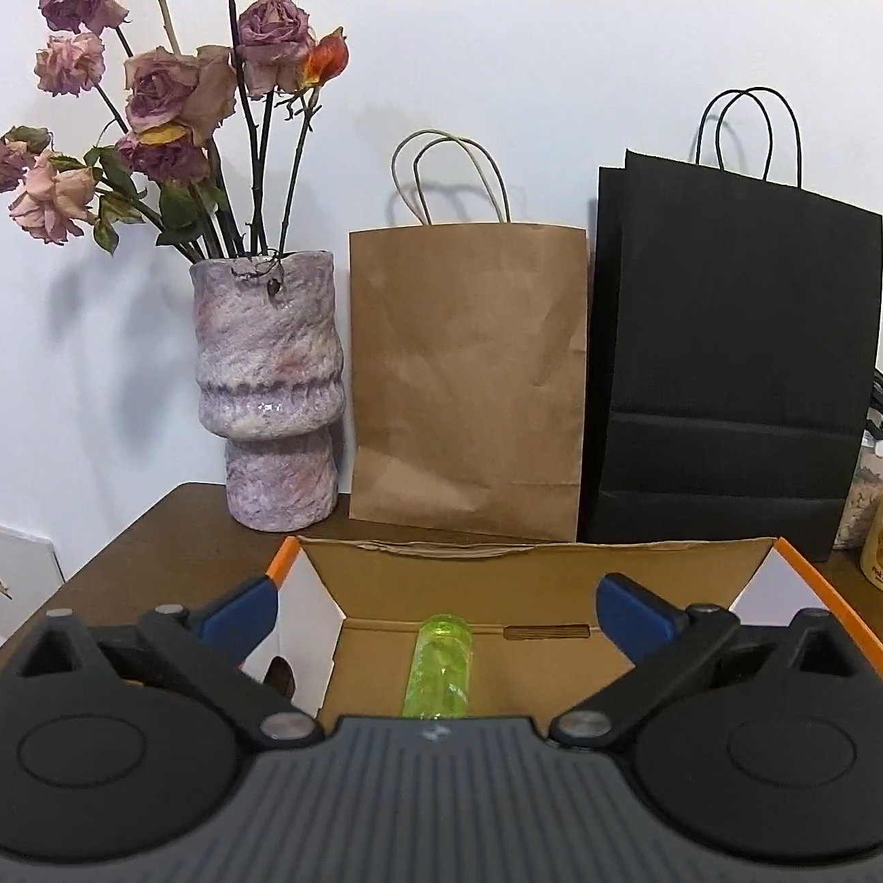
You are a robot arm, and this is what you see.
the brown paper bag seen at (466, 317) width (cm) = 20.6
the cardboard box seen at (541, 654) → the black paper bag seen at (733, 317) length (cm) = 28.5
